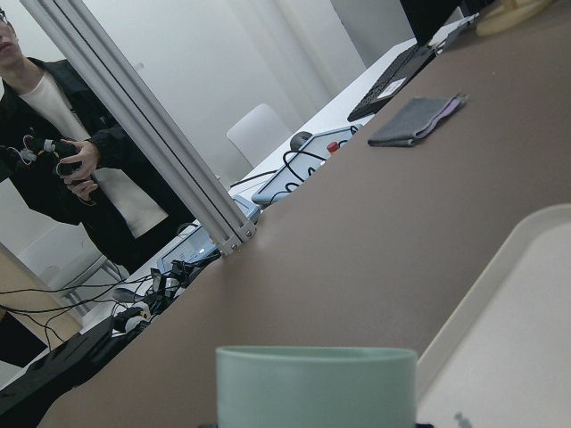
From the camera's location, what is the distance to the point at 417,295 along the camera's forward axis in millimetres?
369

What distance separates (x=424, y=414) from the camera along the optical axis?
27.5 cm

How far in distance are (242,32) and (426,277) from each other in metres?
2.698

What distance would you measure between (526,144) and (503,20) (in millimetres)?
485

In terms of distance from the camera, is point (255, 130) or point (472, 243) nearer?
point (472, 243)

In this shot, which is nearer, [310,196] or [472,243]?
[472,243]

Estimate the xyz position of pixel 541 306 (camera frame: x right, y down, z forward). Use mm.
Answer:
(178, 63, 289)

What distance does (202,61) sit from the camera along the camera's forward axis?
2.639 metres

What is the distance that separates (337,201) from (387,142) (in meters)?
0.144

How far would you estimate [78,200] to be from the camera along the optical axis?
139.9 cm

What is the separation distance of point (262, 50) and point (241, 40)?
15.2cm

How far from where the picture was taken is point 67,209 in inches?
55.30

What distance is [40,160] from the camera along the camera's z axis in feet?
4.013

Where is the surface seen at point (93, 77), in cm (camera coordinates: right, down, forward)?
(-26.1, -18.9, 56.2)

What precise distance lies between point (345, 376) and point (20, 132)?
1.537 metres

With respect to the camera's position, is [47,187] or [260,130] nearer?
[47,187]

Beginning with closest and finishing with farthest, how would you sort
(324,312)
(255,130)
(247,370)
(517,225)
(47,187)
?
(247,370)
(517,225)
(324,312)
(47,187)
(255,130)

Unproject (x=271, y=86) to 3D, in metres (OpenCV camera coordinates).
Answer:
(-0.099, -0.903, 2.868)

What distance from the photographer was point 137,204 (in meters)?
1.477

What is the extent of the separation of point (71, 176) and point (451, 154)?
3.461 ft

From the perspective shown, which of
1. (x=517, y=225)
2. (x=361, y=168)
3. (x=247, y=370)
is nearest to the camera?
(x=247, y=370)

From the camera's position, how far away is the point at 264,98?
2859 millimetres

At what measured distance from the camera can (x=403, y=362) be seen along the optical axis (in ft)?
0.658
